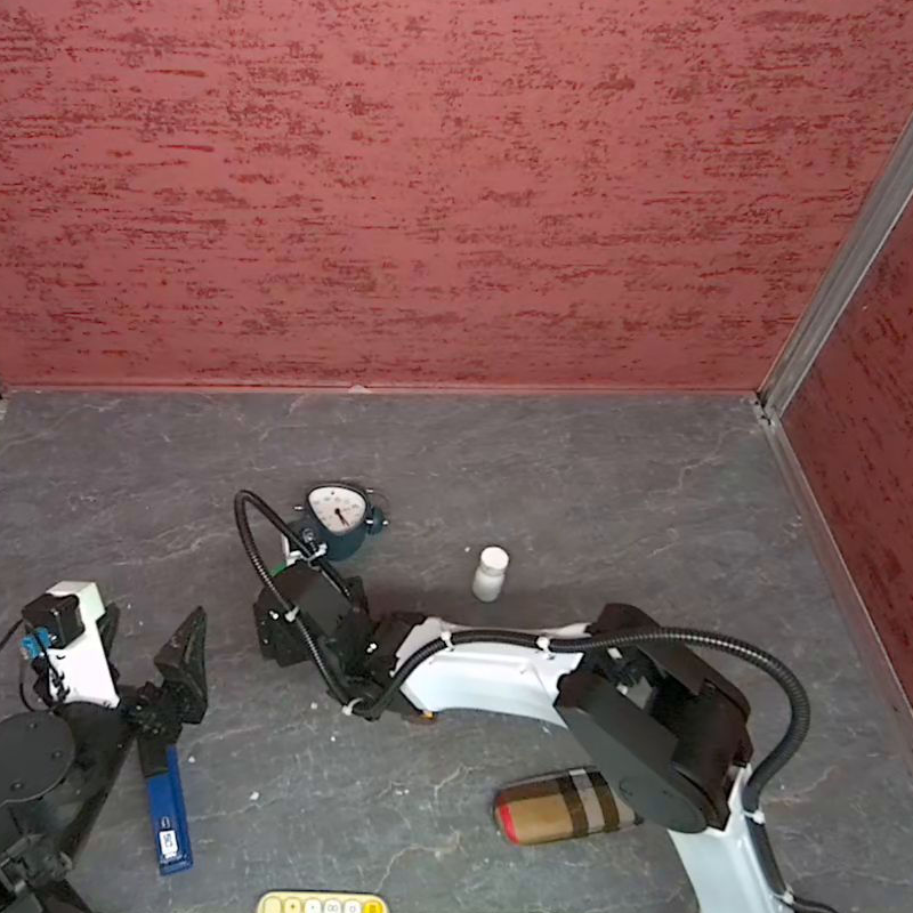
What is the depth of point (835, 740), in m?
0.912
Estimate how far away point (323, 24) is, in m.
0.851
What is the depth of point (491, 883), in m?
0.817
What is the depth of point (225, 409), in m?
1.225
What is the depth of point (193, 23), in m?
0.853
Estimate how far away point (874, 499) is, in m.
1.046
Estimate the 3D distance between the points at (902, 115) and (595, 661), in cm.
79.7
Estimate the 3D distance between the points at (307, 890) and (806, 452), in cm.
93.0
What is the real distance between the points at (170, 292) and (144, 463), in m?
0.240
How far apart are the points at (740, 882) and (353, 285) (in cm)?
80.2
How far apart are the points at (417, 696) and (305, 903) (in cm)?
26.6
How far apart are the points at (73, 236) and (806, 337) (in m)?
1.013
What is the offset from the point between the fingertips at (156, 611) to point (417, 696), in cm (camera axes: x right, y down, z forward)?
21.8, 6.7, -2.1
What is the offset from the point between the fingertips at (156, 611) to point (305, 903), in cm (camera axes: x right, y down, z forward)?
12.1, 29.1, 8.4
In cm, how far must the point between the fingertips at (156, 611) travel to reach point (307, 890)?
33.8
